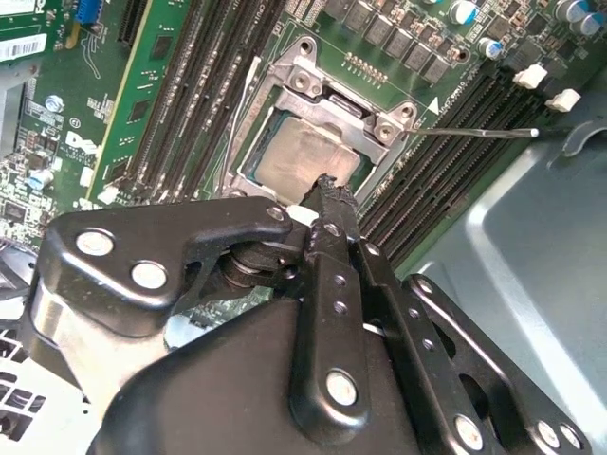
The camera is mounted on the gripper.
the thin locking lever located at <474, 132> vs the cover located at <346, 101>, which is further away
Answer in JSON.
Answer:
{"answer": "cover"}
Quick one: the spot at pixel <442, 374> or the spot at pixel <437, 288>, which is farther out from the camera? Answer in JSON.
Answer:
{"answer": "spot at pixel <437, 288>"}
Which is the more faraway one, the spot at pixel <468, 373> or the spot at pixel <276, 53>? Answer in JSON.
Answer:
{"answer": "spot at pixel <276, 53>"}
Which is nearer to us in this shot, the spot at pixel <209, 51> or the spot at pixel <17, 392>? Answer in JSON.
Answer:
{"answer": "spot at pixel <209, 51>"}
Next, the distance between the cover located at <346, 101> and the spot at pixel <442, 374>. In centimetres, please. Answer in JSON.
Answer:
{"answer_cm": 13.2}
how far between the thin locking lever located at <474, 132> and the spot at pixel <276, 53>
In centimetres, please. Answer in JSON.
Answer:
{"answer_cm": 9.1}
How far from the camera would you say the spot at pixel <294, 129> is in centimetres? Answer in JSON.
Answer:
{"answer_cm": 17.8}
